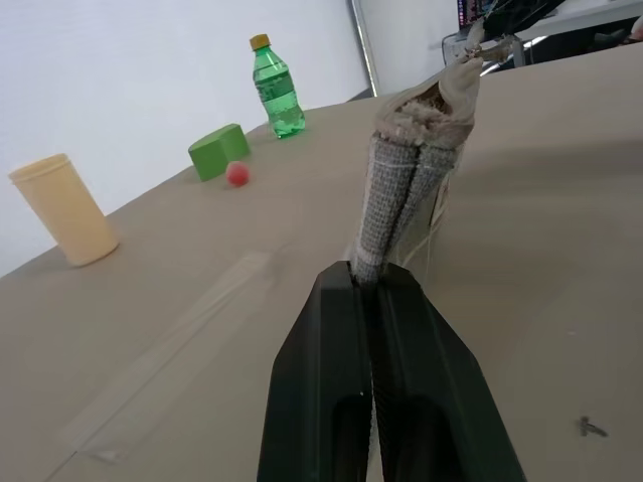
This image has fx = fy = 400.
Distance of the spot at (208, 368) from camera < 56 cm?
yes
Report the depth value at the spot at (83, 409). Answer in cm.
23.3 cm
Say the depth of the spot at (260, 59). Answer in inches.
25.2 in
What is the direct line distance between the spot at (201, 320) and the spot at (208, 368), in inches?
2.1 in
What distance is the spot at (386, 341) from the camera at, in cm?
6.7 cm
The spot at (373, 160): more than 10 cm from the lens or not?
no
